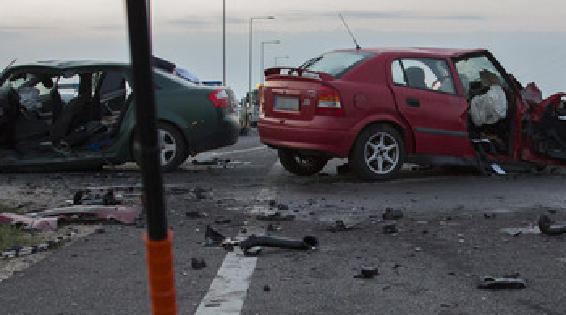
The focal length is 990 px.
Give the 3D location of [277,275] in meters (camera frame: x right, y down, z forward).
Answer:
(-0.04, 0.75, 6.27)

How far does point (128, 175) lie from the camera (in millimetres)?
14622

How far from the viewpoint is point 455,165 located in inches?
527

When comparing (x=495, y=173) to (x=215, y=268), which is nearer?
(x=215, y=268)

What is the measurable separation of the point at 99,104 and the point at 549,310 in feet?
36.7

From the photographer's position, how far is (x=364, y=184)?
41.8 ft

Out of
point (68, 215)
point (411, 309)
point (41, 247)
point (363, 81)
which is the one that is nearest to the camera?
point (411, 309)

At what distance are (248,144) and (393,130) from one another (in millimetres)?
15238

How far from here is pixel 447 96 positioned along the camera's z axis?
43.0 ft

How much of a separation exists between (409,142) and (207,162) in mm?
5628

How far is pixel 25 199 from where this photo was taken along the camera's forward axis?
11.3 m

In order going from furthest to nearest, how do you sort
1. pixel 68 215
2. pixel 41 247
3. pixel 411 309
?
pixel 68 215, pixel 41 247, pixel 411 309

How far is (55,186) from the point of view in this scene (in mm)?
12888

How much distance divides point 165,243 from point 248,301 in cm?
378

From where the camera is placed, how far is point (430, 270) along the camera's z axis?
6.45 metres

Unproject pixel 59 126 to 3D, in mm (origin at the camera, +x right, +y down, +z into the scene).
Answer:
(-3336, -450, 15068)

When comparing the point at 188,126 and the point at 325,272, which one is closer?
the point at 325,272

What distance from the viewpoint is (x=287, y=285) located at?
5913mm

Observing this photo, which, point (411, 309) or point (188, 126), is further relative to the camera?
point (188, 126)

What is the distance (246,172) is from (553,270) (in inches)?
376

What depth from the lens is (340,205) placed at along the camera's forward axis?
410 inches

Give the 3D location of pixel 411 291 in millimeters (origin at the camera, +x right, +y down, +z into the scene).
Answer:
(750, 783, 5700)

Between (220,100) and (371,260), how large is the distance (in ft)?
26.7
